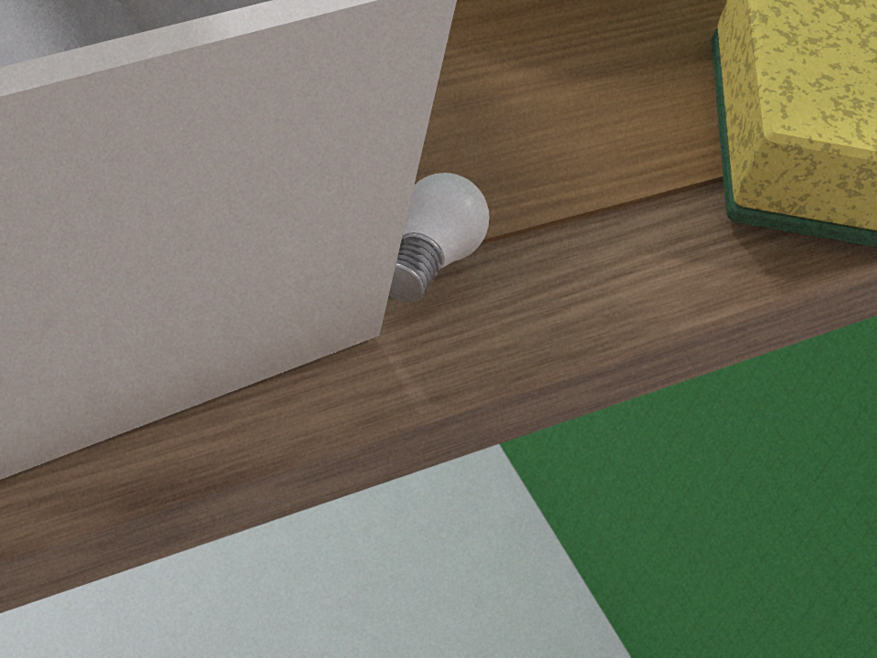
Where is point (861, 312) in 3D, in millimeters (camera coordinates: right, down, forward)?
(136, -5, 470)

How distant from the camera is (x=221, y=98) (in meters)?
0.294

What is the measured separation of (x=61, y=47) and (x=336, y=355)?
13.6 centimetres

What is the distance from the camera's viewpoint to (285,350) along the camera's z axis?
1.240 feet

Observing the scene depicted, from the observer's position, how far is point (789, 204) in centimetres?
44.4

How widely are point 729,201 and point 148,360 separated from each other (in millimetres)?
196

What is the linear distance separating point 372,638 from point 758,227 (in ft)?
2.716

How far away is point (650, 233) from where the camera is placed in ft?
1.464

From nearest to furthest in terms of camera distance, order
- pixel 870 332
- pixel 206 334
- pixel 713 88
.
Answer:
1. pixel 206 334
2. pixel 713 88
3. pixel 870 332

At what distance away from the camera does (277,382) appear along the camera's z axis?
385mm

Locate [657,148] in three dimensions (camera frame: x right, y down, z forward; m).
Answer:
(0.070, -0.058, 0.468)

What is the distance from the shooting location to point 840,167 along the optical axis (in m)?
0.431

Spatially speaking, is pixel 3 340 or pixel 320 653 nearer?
pixel 3 340

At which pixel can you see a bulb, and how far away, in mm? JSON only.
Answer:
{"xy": [438, 231], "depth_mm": 399}

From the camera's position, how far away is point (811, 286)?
44.4 centimetres

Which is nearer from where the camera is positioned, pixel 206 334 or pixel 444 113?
pixel 206 334

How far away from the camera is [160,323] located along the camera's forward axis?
339mm

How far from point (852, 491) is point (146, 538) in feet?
2.167
